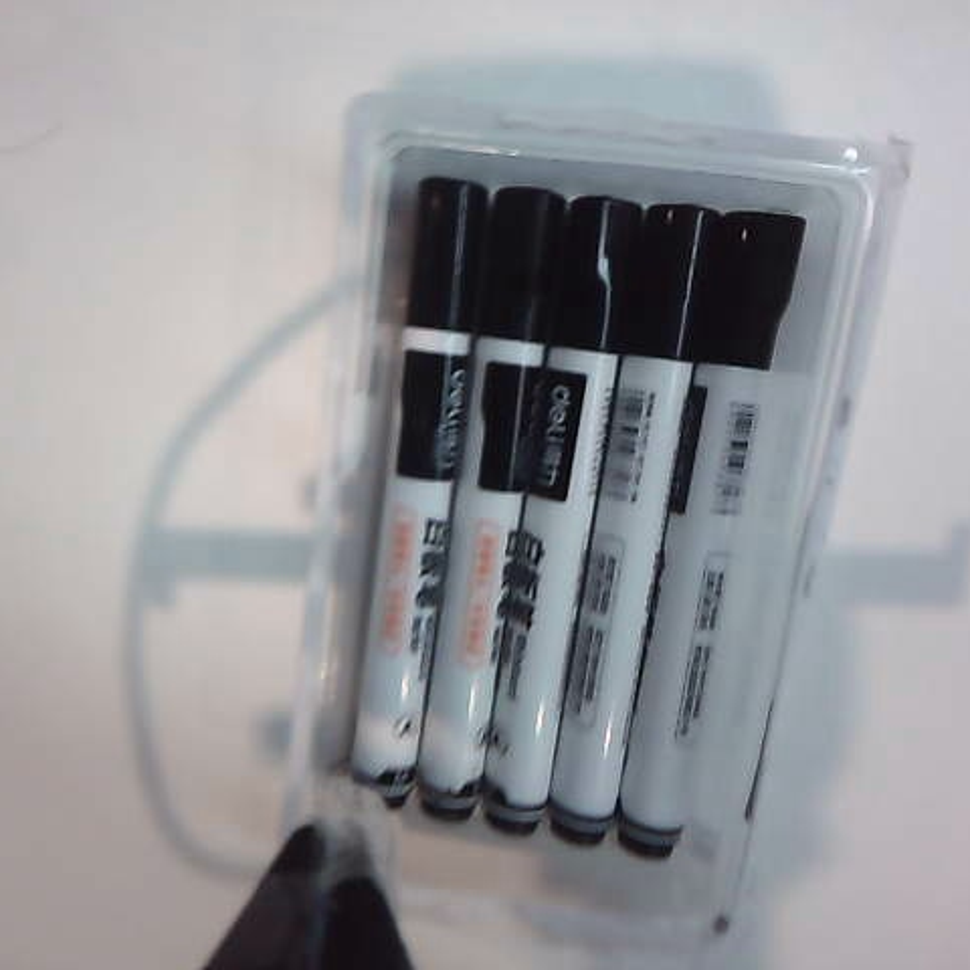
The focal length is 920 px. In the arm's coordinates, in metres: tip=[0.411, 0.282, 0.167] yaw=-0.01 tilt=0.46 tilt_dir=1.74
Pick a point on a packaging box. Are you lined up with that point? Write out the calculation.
Packaging box: pixel (888, 182)
Spot straight below the gripper: (424, 603)
Gap right in the picture ≈ 0.096 m
Gap up in the picture ≈ 0.093 m
Picture right, in the arm's axes = (cos(yaw), sin(yaw)) = (cos(-0.01), sin(-0.01)) = (1.000, -0.010)
Picture up, in the arm's axes = (-sin(yaw), cos(yaw)) = (0.010, 1.000)
Move = gap right × picture right + gap up × picture up = 0.096 × (1.000, -0.010) + 0.093 × (0.010, 1.000) = (0.097, 0.092) m
Target = tip + move = (0.411, 0.282) + (0.097, 0.092) = (0.508, 0.374) m
Distance to move = √(0.097² + 0.092²) = 0.134 m
Lined up (within 0.02 m)? 0.134 ≥ 0.02, so no
